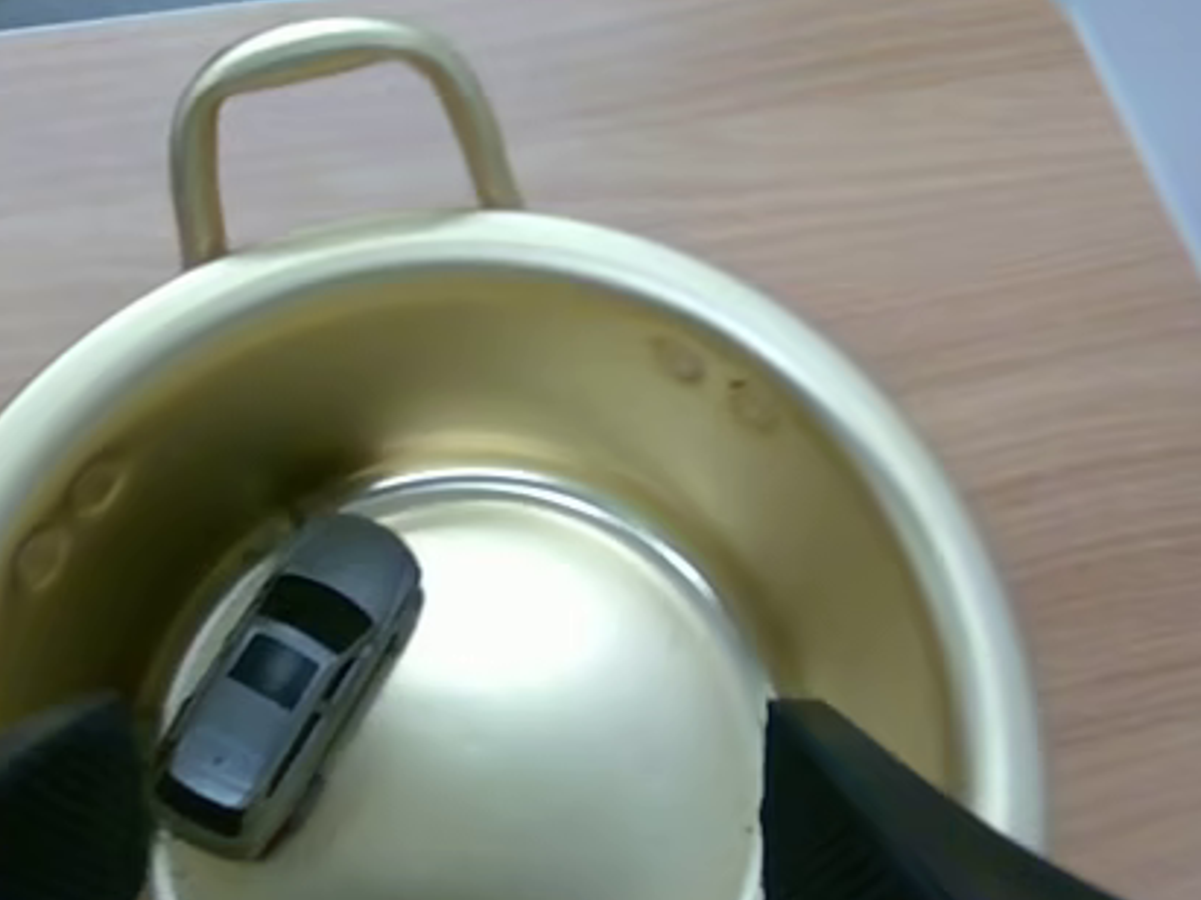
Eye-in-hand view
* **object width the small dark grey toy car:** 2.8 centimetres
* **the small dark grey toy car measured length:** 6.8 centimetres
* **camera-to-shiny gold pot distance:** 23.4 centimetres
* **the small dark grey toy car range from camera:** 21.2 centimetres
